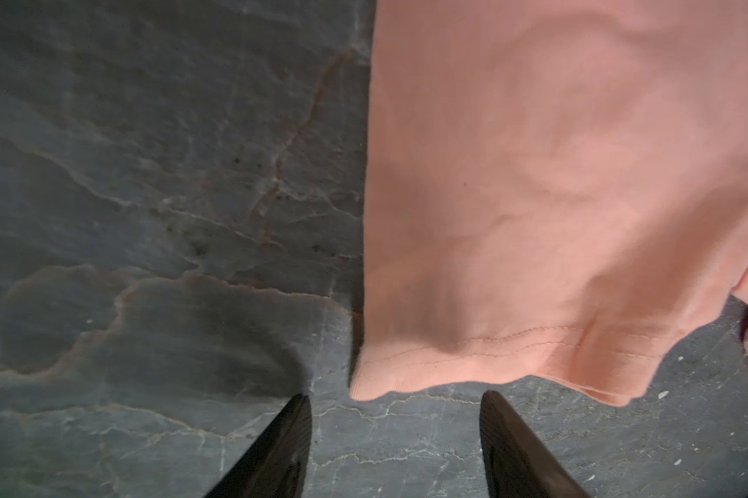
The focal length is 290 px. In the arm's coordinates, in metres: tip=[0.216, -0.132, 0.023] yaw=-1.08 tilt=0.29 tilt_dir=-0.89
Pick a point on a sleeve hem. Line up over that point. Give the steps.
Sleeve hem: at (477, 356)
Where the gripper would land: (383, 381)
Error right in the picture ~ 0.037 m
Error up in the picture ~ 0.003 m
Picture right, in the arm's axes = (cos(yaw), sin(yaw)) = (cos(-1.08), sin(-1.08)) = (0.471, -0.882)
Picture up, in the arm's axes = (-sin(yaw), cos(yaw)) = (0.882, 0.471)
Move = error right * picture right + error up * picture up = 0.037 * (0.471, -0.882) + 0.003 * (0.882, 0.471) = (0.020, -0.031) m
Target = tip + move = (0.216, -0.132) + (0.020, -0.031) = (0.236, -0.163) m
Distance to move = sqrt(0.020**2 + (-0.031)**2) = 0.037 m
Lined up to begin with (within 0.02 m)? 0.037 >= 0.02, so no
